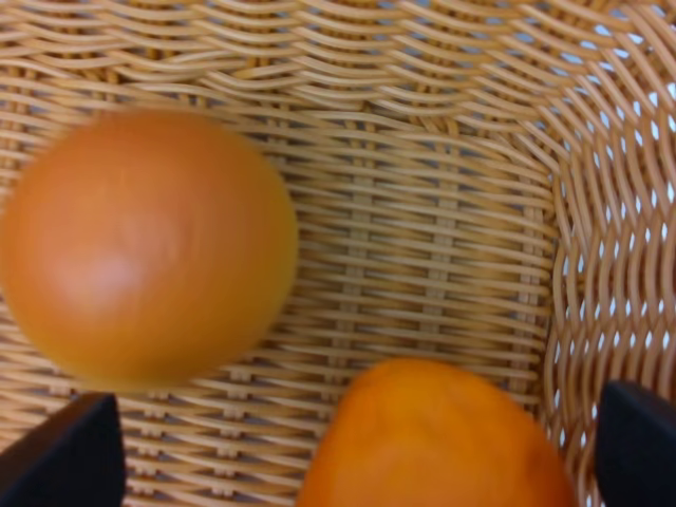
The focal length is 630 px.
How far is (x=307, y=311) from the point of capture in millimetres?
187

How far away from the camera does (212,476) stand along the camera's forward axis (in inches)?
7.25

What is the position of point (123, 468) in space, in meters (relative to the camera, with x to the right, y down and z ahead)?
(-0.040, 0.039, 0.120)

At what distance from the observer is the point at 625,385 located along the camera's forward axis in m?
0.11

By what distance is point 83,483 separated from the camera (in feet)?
0.34

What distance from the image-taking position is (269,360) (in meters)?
0.18

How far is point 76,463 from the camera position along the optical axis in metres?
0.10

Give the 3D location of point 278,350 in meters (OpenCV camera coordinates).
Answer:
(-0.017, 0.027, 0.185)

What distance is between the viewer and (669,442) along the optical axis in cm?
9.5

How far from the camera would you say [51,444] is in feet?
0.32

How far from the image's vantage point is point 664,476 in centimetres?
9.7

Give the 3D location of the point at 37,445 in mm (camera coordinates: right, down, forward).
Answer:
(-45, 28, 96)
